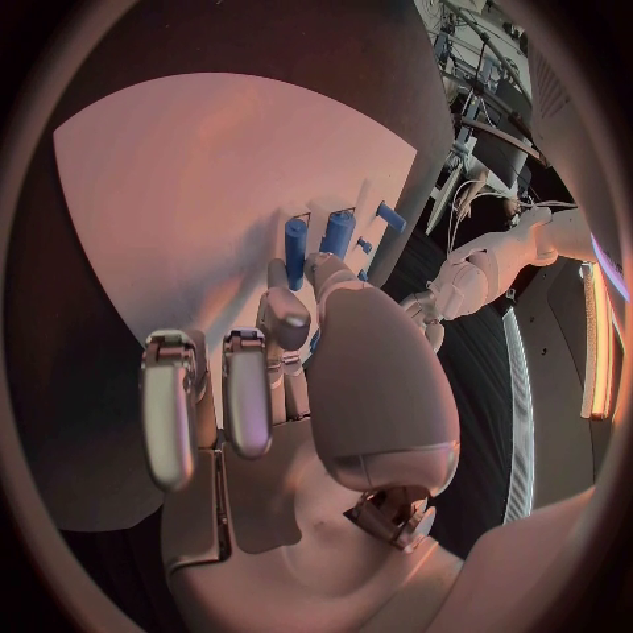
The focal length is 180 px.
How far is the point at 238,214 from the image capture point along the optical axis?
0.09 m

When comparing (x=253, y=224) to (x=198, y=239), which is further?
(x=253, y=224)

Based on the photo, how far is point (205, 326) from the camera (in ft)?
0.39

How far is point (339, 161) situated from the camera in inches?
4.94

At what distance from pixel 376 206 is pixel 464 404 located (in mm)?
1345

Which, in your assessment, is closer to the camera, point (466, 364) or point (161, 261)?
point (161, 261)

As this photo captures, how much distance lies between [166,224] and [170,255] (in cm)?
1.4

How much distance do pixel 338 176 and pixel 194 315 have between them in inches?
5.72

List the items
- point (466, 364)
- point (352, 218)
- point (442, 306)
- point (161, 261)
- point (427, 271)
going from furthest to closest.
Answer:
point (427, 271), point (466, 364), point (442, 306), point (352, 218), point (161, 261)

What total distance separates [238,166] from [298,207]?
0.05m

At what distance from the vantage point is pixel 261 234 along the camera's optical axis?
0.12m

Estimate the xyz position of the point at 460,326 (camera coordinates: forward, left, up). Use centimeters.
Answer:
(125.9, -134.2, -7.5)

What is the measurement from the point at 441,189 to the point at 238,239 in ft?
5.66

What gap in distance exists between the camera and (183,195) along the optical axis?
63 millimetres

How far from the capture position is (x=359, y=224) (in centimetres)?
21.0

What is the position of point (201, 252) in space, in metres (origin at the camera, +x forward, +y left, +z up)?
(0.087, 0.063, 0.029)

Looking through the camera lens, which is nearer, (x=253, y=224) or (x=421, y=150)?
(x=253, y=224)

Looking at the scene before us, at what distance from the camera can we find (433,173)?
39.0 cm

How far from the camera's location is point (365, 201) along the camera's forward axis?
0.19 meters

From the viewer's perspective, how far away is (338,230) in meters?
0.13

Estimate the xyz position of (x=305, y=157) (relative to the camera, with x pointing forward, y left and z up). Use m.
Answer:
(0.102, 0.004, 0.086)

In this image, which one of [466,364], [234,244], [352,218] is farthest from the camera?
[466,364]

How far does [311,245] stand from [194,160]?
0.10m
